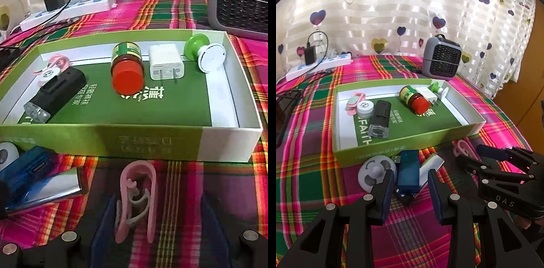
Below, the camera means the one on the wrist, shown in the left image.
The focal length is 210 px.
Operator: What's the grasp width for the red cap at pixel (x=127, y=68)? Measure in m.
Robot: 0.027 metres
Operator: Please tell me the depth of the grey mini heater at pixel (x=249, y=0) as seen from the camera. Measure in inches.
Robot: 8.3 inches
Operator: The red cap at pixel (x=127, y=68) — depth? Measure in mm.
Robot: 167 millimetres
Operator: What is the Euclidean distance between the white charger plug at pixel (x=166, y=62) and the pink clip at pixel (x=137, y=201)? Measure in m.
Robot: 0.129 metres
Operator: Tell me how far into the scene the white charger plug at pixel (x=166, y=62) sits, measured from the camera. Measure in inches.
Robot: 7.3 inches
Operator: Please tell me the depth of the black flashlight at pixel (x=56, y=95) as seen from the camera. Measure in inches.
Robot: 6.8 inches
